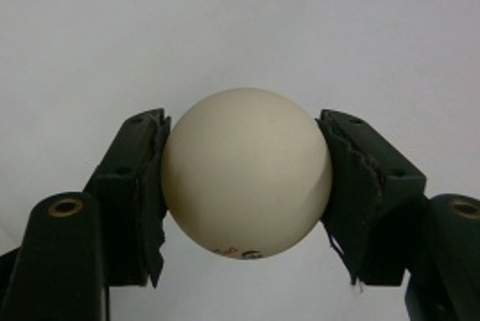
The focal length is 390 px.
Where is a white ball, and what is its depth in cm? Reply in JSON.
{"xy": [246, 165], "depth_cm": 7.5}
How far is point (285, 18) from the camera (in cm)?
29.7
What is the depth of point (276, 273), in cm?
22.1
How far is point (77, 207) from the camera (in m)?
0.070
